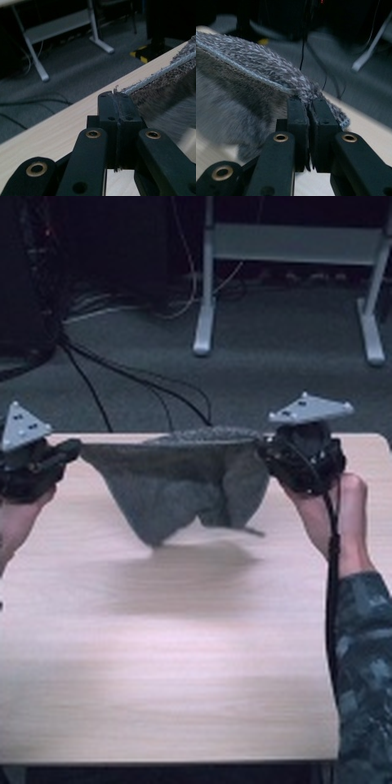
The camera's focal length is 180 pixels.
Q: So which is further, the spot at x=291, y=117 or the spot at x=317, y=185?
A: spot at x=317, y=185
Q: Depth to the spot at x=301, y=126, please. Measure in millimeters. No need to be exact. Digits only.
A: 75
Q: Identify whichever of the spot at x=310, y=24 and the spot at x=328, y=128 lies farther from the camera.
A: spot at x=310, y=24
